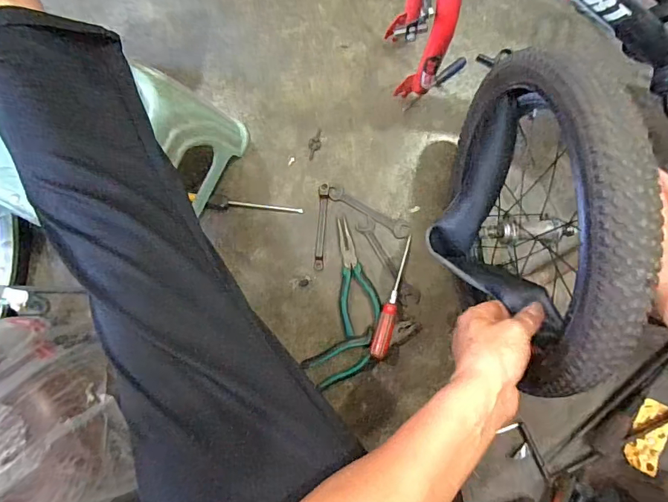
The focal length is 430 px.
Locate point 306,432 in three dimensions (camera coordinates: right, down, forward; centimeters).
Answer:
(-2.5, 16.3, 38.7)

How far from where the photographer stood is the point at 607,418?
0.68m

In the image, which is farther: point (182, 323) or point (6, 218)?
point (6, 218)

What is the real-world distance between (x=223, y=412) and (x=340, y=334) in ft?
1.13

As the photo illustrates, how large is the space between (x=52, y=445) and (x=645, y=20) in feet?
2.63

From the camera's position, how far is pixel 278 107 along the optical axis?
2.374 feet

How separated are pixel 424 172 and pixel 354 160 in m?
0.12

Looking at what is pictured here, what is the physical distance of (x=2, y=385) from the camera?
42.9 cm

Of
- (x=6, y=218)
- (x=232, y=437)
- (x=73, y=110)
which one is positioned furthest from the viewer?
(x=6, y=218)

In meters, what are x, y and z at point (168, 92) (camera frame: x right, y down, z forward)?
(-0.202, -0.194, 0.526)

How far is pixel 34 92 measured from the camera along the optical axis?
43.1 centimetres

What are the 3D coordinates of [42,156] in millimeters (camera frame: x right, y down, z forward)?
(-291, -94, 429)

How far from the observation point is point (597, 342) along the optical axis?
1.189 ft

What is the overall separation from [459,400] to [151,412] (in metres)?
0.25

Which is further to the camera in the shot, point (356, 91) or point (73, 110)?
point (356, 91)

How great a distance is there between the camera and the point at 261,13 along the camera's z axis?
2.398 ft

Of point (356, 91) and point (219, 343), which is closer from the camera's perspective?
point (219, 343)

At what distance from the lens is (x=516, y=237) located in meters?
0.51

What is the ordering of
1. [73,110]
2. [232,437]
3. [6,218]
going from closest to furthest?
[232,437] → [73,110] → [6,218]

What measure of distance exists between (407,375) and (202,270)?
1.358ft

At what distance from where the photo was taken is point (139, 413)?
360mm

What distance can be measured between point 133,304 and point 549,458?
665 mm

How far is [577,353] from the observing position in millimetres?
382
